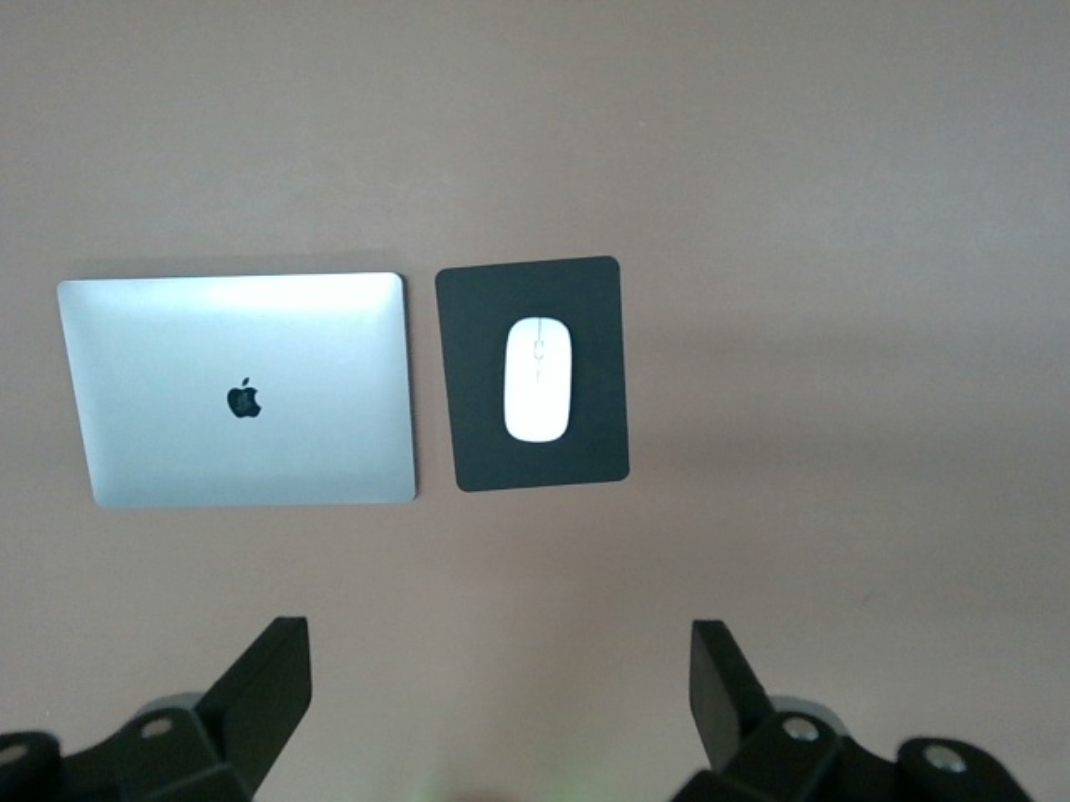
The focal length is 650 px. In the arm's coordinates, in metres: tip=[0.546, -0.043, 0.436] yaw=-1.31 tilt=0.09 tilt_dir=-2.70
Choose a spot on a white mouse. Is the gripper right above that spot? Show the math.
White mouse: pixel (537, 396)
Where the gripper would land: (521, 396)
Gap right in the image ≈ 0.014 m
Gap up in the image ≈ -0.001 m
Image right, in the arm's axes = (cos(yaw), sin(yaw)) = (cos(-1.31), sin(-1.31)) = (0.258, -0.966)
Image up, in the arm's axes = (-sin(yaw), cos(yaw)) = (0.966, 0.258)
Move = gap right × image right + gap up × image up = 0.014 × (0.258, -0.966) + (-0.001) × (0.966, 0.258) = (0.003, -0.014) m
Target = tip + move = (0.546, -0.043) + (0.003, -0.014) = (0.549, -0.057) m
Length of the move = √(0.003² + (-0.014)²) = 0.014 m
Lined up (within 0.02 m)? 0.014 < 0.02, so yes
